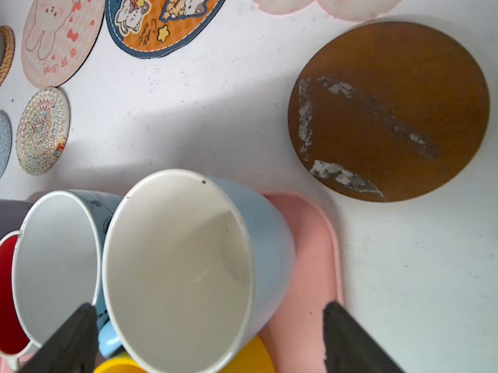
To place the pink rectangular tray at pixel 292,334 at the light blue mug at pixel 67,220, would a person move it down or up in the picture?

Up.

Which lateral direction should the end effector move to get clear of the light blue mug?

Right.

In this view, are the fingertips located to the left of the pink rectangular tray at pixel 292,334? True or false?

True.

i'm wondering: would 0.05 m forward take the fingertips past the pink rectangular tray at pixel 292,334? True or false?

False.

